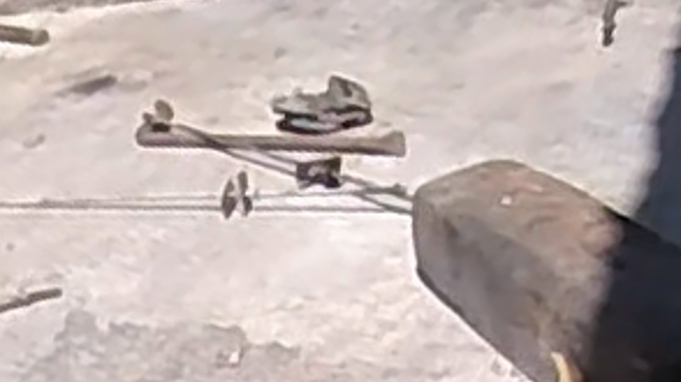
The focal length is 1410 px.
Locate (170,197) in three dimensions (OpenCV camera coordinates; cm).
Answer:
(-20.4, 0.9, 169.6)

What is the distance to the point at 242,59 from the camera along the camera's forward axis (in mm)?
2108

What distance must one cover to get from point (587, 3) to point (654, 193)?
0.715 m

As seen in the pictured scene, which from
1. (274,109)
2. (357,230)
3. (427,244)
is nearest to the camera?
(427,244)

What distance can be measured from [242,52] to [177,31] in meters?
0.210

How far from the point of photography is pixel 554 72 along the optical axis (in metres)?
1.974

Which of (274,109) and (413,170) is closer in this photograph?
(413,170)

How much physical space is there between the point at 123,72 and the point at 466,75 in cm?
52.0

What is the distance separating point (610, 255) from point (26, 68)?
1.292m

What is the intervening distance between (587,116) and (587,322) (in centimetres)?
69.0

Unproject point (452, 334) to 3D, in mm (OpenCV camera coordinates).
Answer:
(106, 136, 1326)

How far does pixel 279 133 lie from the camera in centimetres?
179.2

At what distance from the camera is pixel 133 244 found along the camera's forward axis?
1.603 metres

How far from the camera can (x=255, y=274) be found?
147.0 cm

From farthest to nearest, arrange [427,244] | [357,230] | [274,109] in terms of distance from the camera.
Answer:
[274,109] > [357,230] > [427,244]

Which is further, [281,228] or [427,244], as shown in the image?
[281,228]

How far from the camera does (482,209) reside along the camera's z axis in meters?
1.294

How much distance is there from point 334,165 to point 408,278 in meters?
0.291

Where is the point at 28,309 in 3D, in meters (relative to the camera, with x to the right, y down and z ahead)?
(-0.325, 0.123, 1.464)

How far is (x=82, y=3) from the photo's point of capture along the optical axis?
2.530 meters

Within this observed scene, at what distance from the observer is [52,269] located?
60.59 inches

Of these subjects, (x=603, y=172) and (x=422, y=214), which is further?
(x=603, y=172)

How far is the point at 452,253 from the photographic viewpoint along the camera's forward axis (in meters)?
1.323
